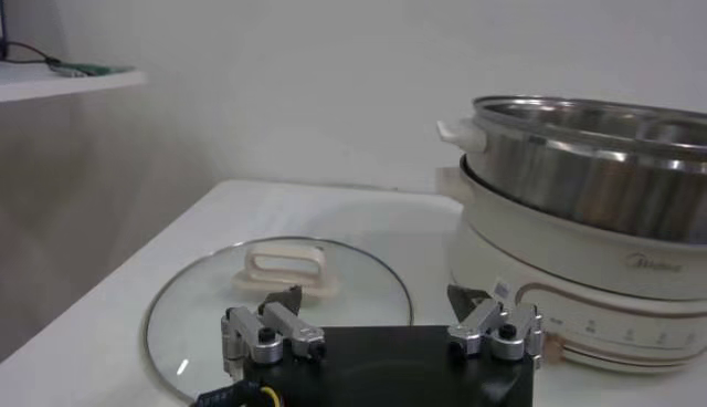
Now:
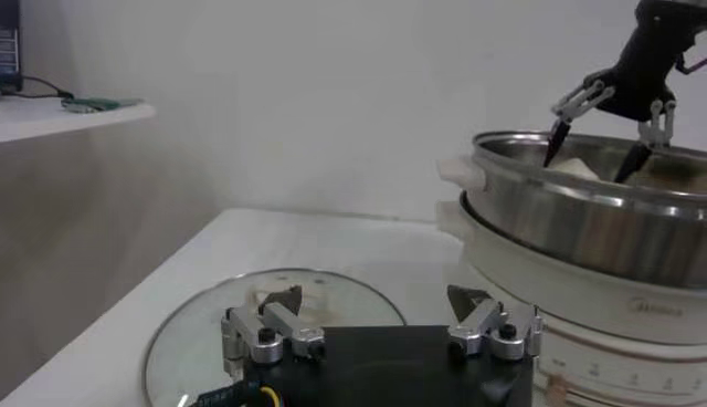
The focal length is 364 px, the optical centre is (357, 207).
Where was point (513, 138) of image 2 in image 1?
[513, 103]
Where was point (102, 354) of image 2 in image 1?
[103, 317]
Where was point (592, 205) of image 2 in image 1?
[595, 160]
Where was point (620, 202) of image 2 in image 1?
[623, 157]
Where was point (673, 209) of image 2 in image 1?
[676, 163]
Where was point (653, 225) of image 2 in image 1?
[656, 179]
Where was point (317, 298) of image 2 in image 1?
[318, 263]
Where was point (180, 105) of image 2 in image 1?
[173, 73]
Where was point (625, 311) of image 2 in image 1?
[624, 267]
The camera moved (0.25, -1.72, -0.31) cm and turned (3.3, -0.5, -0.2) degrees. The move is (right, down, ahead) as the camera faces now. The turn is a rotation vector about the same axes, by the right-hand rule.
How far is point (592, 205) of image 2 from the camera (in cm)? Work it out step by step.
Same point in image 1: (595, 160)
Lens distortion: small
With the camera's turn undone = (595, 160) rotated by (-3.3, 0.5, 0.2) degrees = (598, 182)
Disparity in y = 182 - 205 = -23 px
Pixels from centre = 182 - 207 = -25 px
Depth = (focal length * move down - pixels from centre * move ahead) / disparity = (364 * (-1.72) - (-25) * (-0.31)) / (-23) = (-626.08 - 7.75) / (-23) = -633.83 / (-23) = 27.6 cm
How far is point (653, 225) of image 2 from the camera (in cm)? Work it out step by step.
Same point in image 1: (656, 179)
Lens distortion: small
With the camera's turn undone = (656, 179) rotated by (-3.3, 0.5, 0.2) degrees = (661, 201)
Disparity in y = 201 - 225 = -24 px
Pixels from centre = 201 - 207 = -6 px
Depth = (focal length * move down - pixels from centre * move ahead) / disparity = (364 * (-1.72) - (-6) * (-0.31)) / (-24) = (-626.08 - 1.86) / (-24) = -627.94 / (-24) = 26.2 cm
